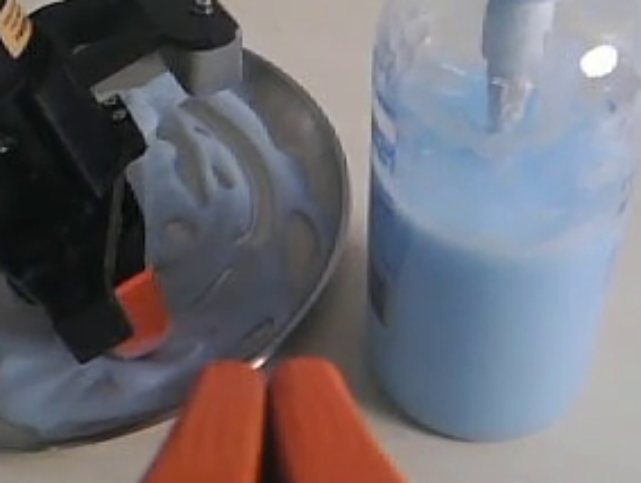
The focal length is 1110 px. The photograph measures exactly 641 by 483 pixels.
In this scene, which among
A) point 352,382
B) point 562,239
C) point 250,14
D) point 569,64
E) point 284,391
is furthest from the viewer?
point 250,14

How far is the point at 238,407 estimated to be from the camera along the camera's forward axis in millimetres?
106

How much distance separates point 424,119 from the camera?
335mm

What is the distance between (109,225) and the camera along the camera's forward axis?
1.311 ft

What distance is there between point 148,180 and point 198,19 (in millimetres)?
147

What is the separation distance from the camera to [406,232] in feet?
1.201

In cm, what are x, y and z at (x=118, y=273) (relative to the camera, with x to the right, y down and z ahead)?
(-7.6, 1.2, 42.1)

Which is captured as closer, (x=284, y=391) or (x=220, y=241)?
(x=284, y=391)

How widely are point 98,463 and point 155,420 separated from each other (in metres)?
0.027

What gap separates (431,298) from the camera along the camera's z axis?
37.9cm

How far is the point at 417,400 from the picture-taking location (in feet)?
1.412

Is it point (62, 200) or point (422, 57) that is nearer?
point (422, 57)

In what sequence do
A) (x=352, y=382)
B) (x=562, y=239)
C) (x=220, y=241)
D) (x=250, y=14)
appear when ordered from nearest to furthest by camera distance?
(x=562, y=239) < (x=352, y=382) < (x=220, y=241) < (x=250, y=14)

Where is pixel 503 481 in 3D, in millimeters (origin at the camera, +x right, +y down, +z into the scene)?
(67, 87, 428)

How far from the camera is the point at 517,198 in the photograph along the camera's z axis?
33.8cm

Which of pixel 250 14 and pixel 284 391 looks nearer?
pixel 284 391

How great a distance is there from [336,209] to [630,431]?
152 millimetres

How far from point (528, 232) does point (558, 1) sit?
72 millimetres

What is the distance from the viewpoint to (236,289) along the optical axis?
0.484m

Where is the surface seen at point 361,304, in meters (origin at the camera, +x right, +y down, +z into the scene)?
(0.017, 0.027, 0.482)

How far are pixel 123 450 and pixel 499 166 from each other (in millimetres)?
196

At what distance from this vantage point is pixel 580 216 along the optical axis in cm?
34.7

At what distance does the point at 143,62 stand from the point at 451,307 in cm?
13.9
